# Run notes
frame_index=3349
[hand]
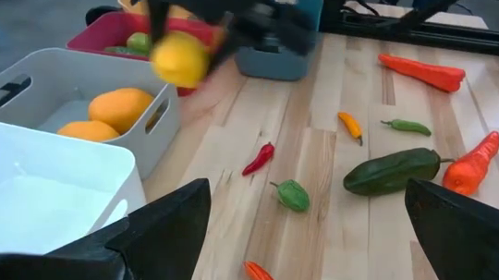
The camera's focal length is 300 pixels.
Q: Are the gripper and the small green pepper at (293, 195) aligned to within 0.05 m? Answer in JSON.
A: {"answer": false}
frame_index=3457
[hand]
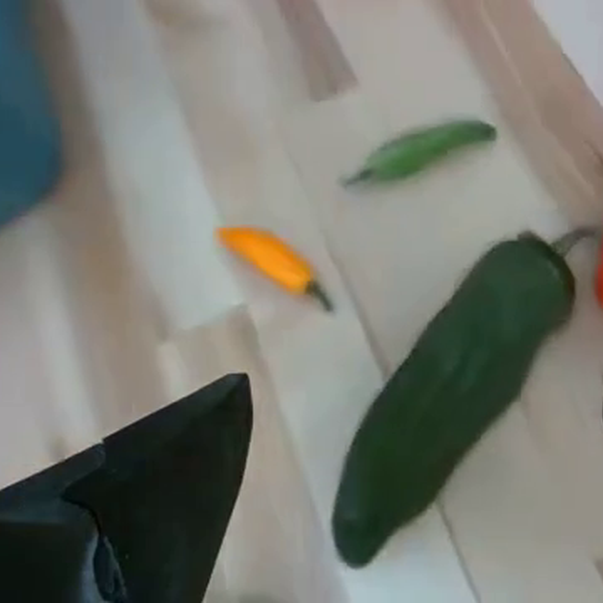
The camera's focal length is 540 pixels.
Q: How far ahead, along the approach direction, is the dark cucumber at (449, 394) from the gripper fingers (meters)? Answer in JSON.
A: {"answer_m": 0.066}
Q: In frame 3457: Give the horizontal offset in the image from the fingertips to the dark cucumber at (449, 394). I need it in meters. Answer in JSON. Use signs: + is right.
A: {"right_m": 0.014}
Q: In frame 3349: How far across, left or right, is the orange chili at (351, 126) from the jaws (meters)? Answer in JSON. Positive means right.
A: {"right_m": 0.086}
